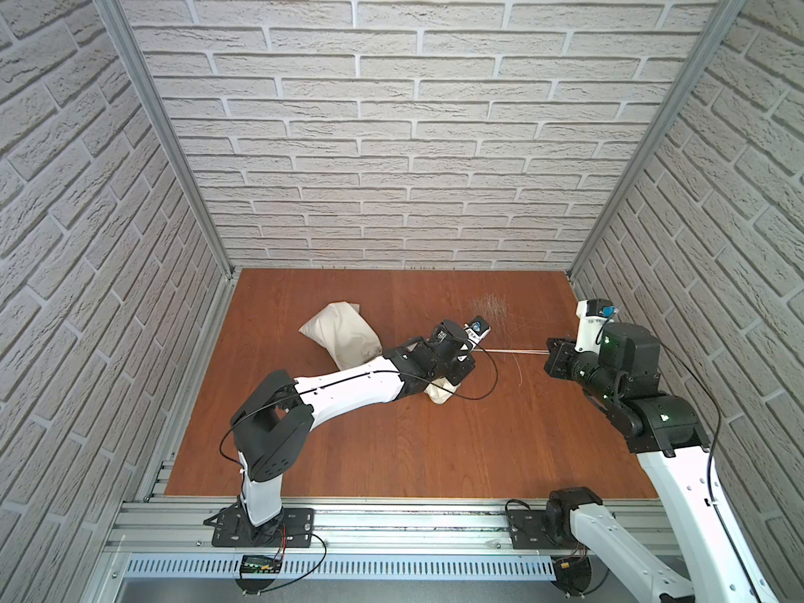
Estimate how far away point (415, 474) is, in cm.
82.7
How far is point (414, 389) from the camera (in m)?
0.615
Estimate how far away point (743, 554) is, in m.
0.389
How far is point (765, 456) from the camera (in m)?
0.640
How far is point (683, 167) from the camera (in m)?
0.822
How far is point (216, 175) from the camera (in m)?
1.002
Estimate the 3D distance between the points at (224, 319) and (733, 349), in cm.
122.8
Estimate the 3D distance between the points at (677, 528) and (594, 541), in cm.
19.5
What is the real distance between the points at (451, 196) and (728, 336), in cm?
69.6
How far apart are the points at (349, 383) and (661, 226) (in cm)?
86.0
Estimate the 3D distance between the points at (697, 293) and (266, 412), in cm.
89.7
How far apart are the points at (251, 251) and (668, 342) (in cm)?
119.4
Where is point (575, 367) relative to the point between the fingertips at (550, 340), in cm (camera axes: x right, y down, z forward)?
-1.4, 3.2, -11.7
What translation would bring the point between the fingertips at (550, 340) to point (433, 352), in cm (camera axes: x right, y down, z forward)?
-24.0, 1.4, -6.8
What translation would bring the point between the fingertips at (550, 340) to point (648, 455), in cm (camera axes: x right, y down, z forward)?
0.1, 11.7, -26.1
